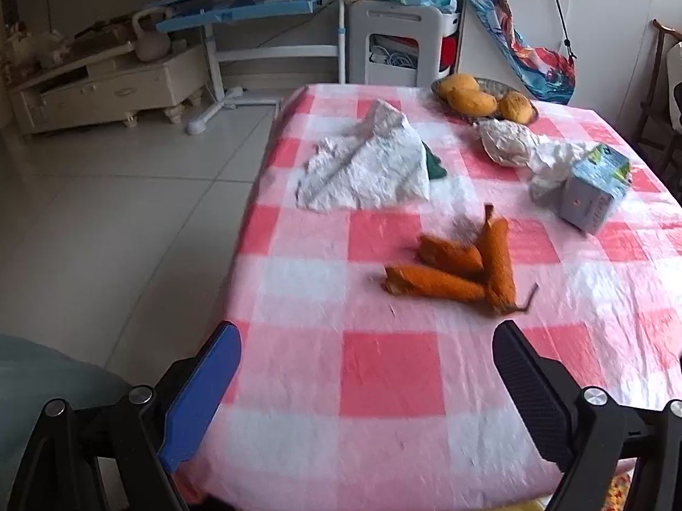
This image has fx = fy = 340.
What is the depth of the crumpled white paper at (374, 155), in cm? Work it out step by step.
Actual size ≈ 11.1 cm
Endpoints: (304, 164), (424, 149)
Size in the image = √((424 - 304)² + (164 - 149)²) = 121 px
Distance from the camera = focal length × actual size / size in the image = 340 × 11.1 / 121 = 31.2 cm
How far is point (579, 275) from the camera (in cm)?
22.9
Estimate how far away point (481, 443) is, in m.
0.146
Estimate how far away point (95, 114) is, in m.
1.270
